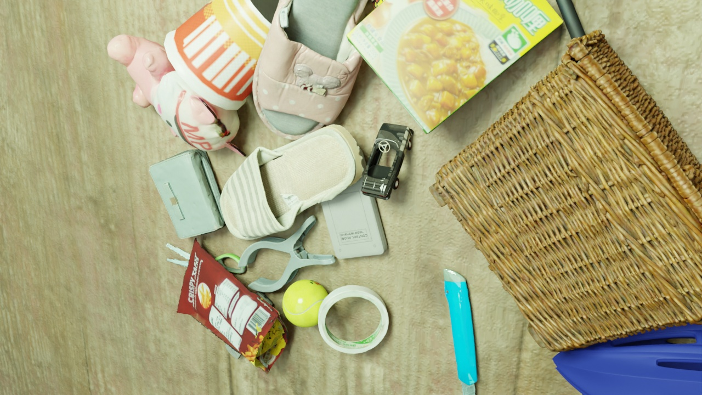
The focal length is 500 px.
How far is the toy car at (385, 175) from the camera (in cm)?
59.1
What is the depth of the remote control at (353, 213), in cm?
65.5
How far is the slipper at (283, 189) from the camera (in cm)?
66.8
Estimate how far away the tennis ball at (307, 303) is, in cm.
69.8
